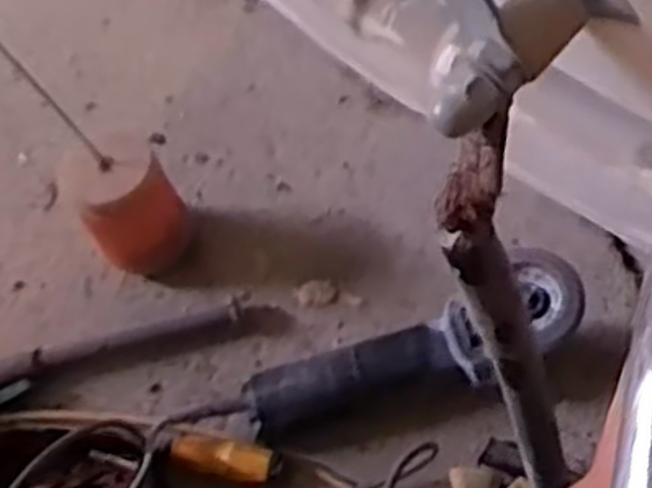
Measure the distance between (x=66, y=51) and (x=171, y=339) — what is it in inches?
15.95

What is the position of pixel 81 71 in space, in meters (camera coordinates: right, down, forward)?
(-0.271, -0.193, 1.126)

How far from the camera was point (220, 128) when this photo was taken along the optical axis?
103.3cm

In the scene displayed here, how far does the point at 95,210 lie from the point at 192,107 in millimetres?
242

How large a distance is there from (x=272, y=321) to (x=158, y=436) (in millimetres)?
149

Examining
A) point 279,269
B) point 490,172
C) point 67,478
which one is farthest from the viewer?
point 279,269

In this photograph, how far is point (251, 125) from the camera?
1033 mm

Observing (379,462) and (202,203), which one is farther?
(202,203)

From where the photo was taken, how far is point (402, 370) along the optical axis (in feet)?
2.685

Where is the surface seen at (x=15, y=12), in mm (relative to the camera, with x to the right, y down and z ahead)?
(-345, -260, 1139)

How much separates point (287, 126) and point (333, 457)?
0.364 metres

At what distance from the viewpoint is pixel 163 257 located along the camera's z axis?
3.046 feet

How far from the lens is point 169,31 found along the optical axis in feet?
3.619

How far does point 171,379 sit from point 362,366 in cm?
18.3

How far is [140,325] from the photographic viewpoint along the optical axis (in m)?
0.943

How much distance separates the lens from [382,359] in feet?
2.677

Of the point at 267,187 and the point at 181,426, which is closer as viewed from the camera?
the point at 181,426

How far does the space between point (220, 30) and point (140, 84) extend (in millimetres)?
106

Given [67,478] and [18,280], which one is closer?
[67,478]

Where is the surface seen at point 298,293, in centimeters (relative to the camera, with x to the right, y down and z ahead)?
(-2.4, 4.6, 92.0)

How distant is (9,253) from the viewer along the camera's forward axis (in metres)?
0.972

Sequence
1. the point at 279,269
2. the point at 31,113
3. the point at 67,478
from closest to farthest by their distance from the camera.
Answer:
the point at 67,478 → the point at 279,269 → the point at 31,113

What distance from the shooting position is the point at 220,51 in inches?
42.29
